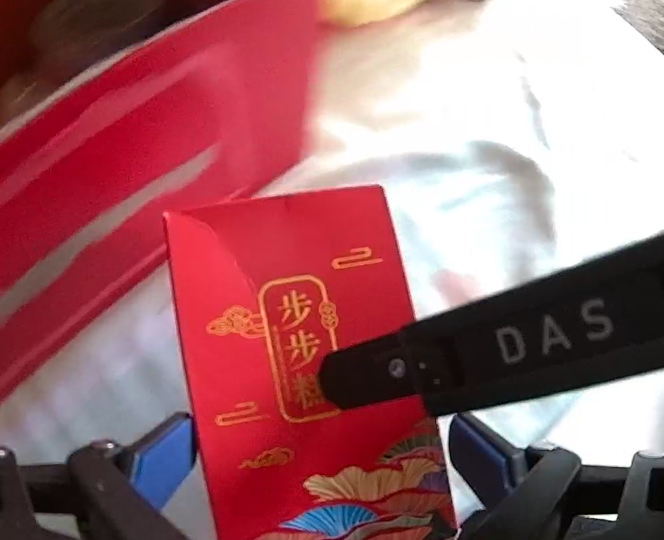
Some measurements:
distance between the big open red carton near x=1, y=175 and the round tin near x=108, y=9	23.0 centimetres.
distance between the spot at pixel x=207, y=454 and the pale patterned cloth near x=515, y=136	28.8 centimetres.
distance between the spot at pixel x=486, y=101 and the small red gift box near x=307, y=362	27.0 centimetres.
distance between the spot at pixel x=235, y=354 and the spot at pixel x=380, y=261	5.2 centimetres.
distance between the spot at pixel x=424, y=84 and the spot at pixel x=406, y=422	26.6 centimetres.
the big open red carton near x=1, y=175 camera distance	13.8 centimetres.
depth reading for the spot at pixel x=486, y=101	33.1 centimetres.
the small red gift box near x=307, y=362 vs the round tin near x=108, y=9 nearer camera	The small red gift box.
